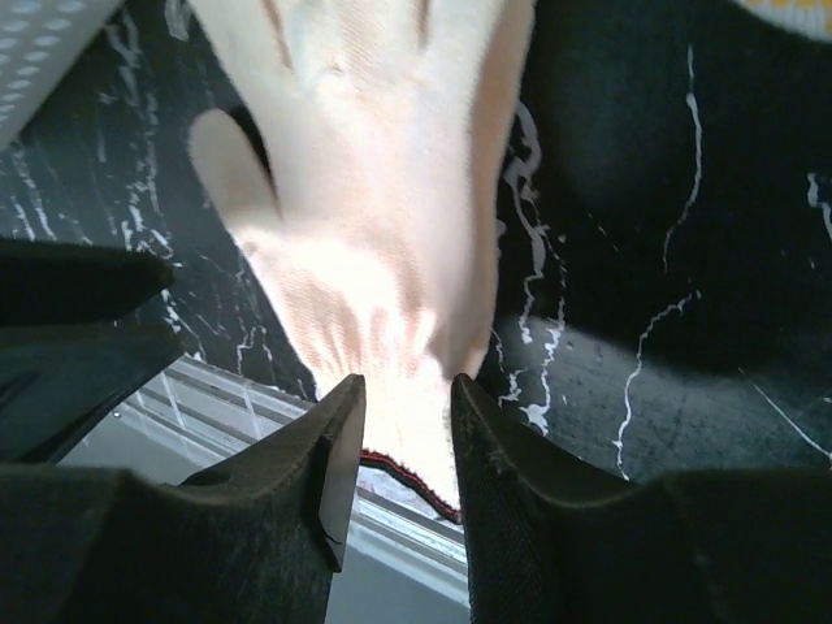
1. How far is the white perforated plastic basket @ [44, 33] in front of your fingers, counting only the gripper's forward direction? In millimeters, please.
141 millimeters
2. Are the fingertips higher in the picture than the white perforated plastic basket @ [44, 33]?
no
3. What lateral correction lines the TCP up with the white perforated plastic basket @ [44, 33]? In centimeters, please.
left 15.1 centimeters
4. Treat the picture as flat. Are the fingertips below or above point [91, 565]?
above
